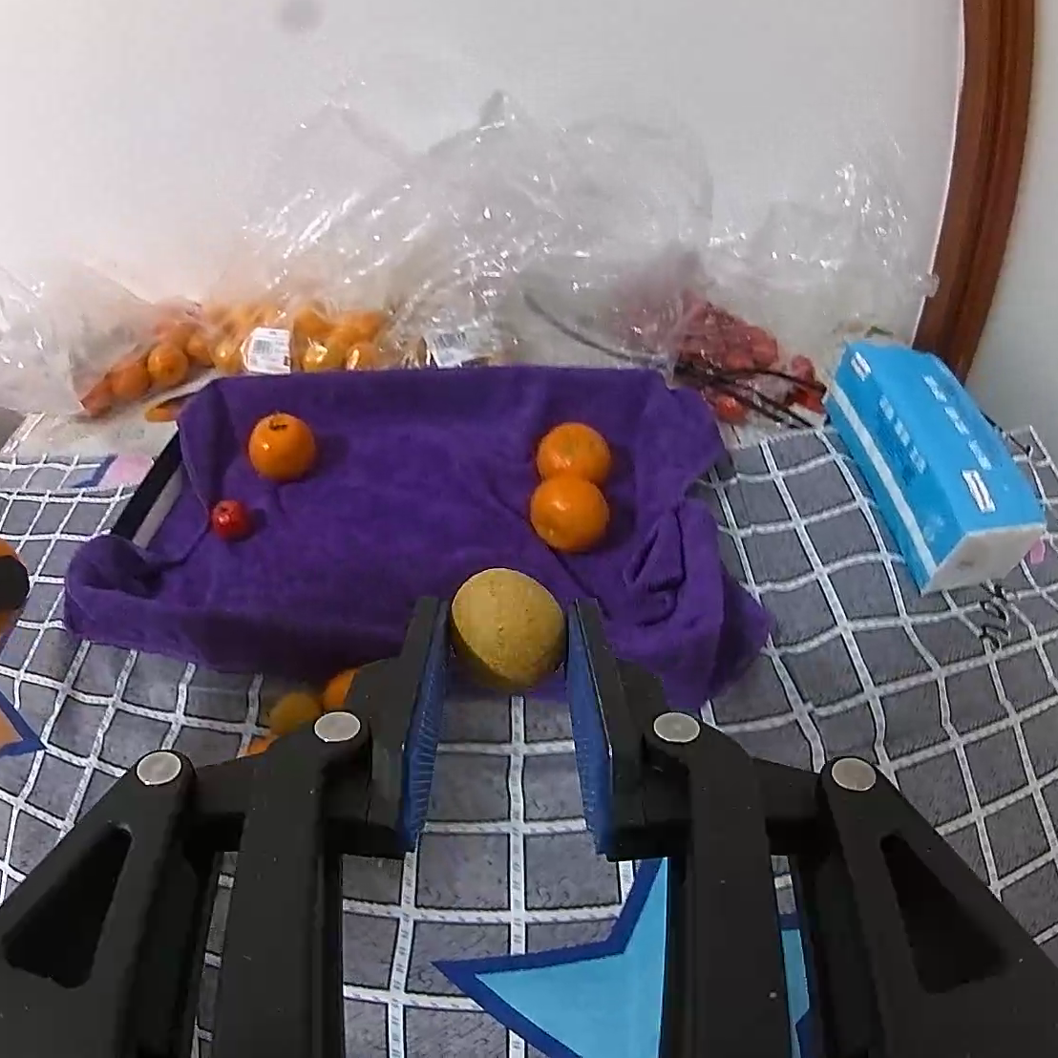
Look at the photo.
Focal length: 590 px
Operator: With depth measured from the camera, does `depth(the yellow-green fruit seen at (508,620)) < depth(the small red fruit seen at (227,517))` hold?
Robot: yes
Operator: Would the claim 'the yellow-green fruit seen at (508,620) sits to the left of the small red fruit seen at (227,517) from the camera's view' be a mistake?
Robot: yes
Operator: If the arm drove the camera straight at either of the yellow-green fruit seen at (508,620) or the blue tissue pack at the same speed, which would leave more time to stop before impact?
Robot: the blue tissue pack
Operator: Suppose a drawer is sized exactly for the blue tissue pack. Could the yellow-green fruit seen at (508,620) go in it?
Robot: yes
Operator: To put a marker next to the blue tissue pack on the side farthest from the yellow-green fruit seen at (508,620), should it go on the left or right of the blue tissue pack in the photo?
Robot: right
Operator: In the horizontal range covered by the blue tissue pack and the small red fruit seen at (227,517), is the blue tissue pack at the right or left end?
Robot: right
